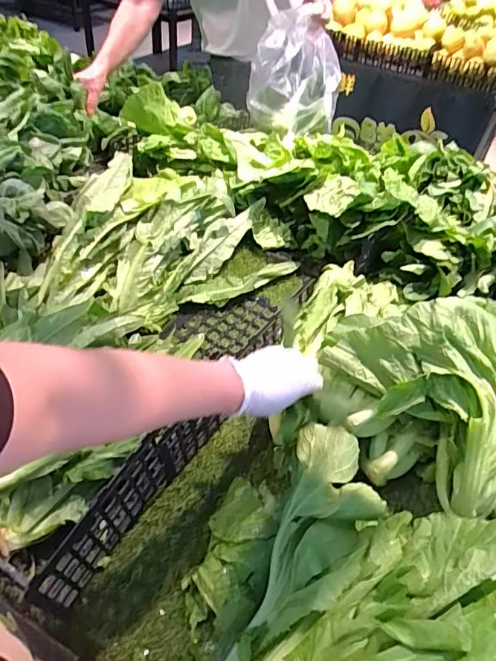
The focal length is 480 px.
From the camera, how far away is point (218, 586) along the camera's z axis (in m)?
0.536

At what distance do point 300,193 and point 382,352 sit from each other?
441mm

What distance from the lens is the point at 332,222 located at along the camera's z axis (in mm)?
874

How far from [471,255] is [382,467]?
1.643ft

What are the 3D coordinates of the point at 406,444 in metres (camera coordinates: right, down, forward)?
(0.209, 0.151, 0.621)

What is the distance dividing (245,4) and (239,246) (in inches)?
32.64

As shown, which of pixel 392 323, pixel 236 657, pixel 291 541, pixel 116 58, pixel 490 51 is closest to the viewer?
pixel 236 657

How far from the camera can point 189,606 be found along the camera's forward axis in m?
0.546

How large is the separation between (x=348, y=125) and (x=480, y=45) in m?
0.606

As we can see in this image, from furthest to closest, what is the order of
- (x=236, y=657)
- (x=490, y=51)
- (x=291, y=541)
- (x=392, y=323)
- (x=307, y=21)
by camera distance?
(x=490, y=51)
(x=307, y=21)
(x=392, y=323)
(x=291, y=541)
(x=236, y=657)

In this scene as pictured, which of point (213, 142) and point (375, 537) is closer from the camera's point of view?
point (375, 537)

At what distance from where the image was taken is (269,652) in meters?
0.444

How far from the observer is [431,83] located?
2.119 m

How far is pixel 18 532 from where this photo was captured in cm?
55.6

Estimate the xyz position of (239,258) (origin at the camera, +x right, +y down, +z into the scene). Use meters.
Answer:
(-0.017, -0.137, 0.918)

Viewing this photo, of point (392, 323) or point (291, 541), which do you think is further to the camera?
point (392, 323)

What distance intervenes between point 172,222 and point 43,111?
1.003 ft

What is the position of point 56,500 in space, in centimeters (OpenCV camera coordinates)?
(-23.4, 20.9, 57.6)

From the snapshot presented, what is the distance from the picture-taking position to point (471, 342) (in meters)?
0.588

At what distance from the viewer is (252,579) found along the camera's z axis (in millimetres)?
518

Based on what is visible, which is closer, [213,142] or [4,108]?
[4,108]

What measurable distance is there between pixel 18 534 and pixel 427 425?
1.747 feet

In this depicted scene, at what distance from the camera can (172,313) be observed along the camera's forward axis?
0.825 m
